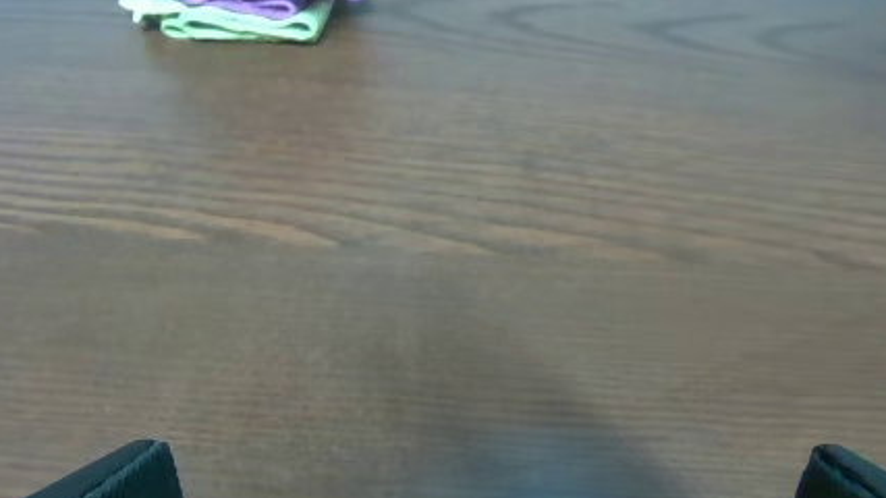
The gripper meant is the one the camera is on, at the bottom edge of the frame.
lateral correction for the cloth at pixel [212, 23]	Left
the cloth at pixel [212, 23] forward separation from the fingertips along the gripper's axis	383 mm
